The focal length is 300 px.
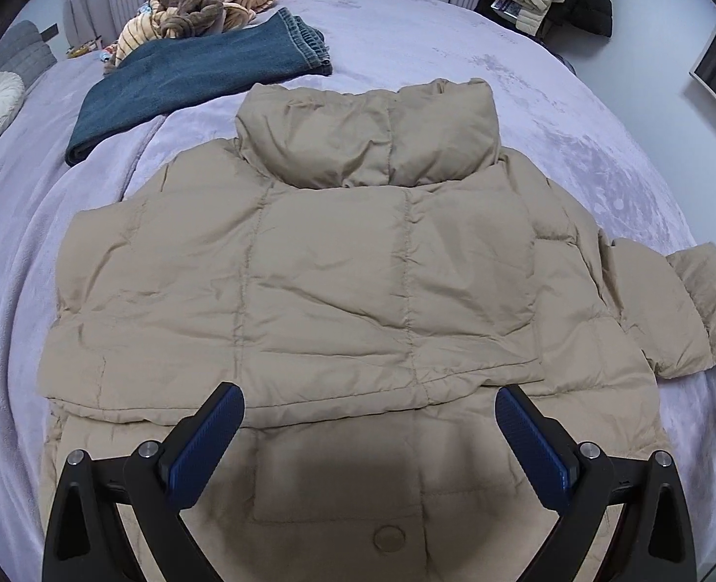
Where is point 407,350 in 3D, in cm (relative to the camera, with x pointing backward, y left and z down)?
(-17.2, -2.8, 3.4)

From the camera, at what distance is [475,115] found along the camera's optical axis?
216 millimetres

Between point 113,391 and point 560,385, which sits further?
point 560,385

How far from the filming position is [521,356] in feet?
0.567

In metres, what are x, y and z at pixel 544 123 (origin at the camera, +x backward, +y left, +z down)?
(-0.368, -0.299, -0.274)

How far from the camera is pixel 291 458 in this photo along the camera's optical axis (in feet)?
0.461

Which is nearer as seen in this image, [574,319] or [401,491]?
[401,491]

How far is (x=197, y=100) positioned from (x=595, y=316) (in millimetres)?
517

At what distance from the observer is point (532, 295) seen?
180mm

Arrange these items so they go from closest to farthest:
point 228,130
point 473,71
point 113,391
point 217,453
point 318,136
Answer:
point 217,453, point 113,391, point 318,136, point 228,130, point 473,71

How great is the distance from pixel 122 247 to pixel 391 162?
0.704ft

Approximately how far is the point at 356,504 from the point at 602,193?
0.455 m

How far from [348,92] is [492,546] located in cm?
46.4

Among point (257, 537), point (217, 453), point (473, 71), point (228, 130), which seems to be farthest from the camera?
point (473, 71)

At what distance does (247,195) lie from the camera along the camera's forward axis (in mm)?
202

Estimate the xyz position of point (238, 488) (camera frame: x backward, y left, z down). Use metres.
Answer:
(-0.128, 0.065, 0.105)

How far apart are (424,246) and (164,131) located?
1.169 ft

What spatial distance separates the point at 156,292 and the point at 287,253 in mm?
93

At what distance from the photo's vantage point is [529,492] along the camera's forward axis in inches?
5.09

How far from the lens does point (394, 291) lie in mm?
179

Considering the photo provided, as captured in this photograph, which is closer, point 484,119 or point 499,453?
point 499,453

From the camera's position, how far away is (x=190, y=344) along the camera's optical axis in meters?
0.157

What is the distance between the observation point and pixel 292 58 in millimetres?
342
